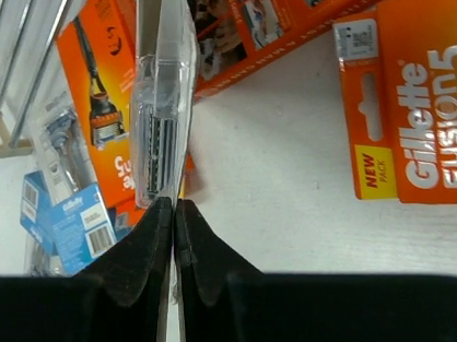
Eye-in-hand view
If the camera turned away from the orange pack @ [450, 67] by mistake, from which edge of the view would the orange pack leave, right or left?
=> right
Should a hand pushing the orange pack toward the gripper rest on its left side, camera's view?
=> no
